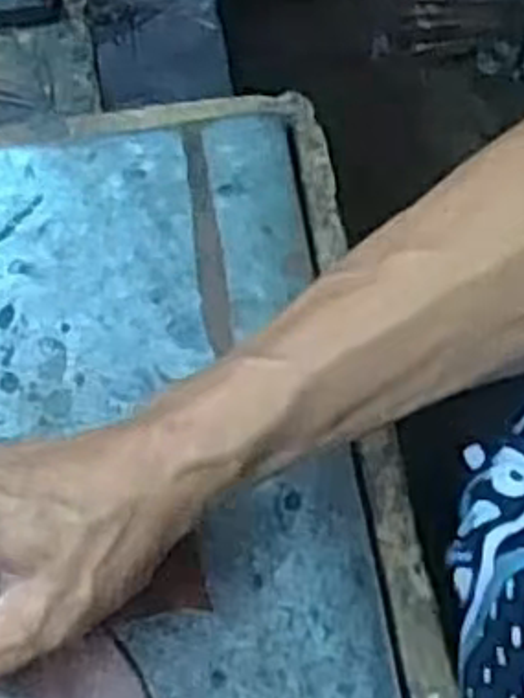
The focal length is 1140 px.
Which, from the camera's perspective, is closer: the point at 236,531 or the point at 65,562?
the point at 65,562

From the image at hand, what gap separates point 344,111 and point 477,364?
1.364m

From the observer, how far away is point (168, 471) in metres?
0.411

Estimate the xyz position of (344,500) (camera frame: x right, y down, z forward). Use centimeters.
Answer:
(3.3, 6.2, 49.7)

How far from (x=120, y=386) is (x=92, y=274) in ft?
0.196

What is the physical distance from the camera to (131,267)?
0.546m

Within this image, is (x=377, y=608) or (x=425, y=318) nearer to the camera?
(x=425, y=318)

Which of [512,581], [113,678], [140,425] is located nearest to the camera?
[512,581]

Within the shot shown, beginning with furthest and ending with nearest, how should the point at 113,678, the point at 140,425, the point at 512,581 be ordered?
the point at 113,678
the point at 140,425
the point at 512,581

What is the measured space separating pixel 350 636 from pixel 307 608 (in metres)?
0.019

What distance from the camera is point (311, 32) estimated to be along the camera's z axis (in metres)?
1.800

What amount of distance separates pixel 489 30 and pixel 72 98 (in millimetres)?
1258

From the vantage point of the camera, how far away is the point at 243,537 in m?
0.490

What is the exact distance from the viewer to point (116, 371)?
0.522 m

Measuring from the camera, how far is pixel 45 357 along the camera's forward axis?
526mm

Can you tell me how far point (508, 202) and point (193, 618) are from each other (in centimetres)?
20.8

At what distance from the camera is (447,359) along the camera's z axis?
1.357 feet

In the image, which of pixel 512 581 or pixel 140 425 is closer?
pixel 512 581

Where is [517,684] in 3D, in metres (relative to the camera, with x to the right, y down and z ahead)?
(0.073, 0.096, 0.360)

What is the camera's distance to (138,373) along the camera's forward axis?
522mm

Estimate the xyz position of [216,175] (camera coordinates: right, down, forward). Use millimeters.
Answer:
(-23, -87, 567)

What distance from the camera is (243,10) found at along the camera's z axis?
5.900ft

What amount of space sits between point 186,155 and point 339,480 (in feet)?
0.587
